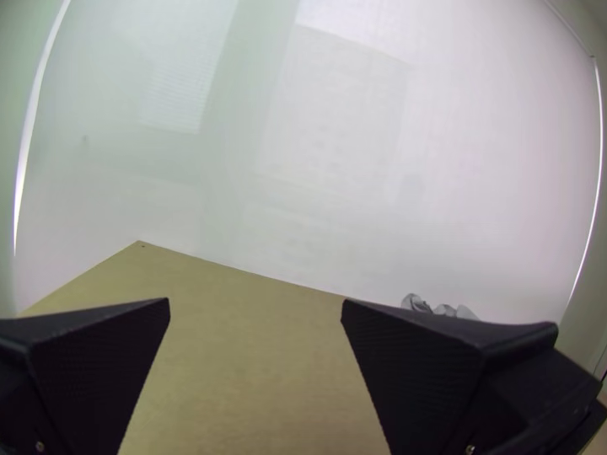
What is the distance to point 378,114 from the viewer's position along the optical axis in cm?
55.8

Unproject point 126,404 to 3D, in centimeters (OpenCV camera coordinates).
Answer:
(-4.9, 5.2, 6.1)

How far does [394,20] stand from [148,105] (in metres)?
0.579

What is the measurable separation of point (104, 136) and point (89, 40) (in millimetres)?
271

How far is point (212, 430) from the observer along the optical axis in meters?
0.190

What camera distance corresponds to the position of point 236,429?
20.1cm

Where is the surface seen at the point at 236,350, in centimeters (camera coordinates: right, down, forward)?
(-7.5, 14.6, 31.5)

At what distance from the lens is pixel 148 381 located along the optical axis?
215 millimetres

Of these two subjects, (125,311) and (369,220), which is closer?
(125,311)

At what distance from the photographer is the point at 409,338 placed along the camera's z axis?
6.9cm

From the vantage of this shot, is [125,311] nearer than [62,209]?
Yes

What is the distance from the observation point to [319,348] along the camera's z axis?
37.6 cm

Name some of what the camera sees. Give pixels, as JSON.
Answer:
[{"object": "t-shirt", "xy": [437, 307]}]

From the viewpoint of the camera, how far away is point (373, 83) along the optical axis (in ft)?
1.791

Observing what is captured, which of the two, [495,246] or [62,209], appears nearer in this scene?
[62,209]

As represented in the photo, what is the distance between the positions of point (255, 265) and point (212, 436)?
0.405 metres

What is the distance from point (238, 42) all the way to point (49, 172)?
0.529m

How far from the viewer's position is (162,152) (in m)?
0.517
